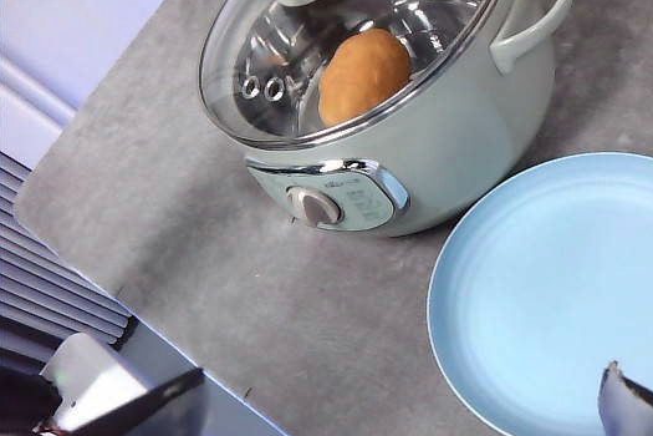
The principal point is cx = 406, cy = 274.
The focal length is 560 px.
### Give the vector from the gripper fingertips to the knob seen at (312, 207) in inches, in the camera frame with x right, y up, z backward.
-2.5, 2.8, -9.9

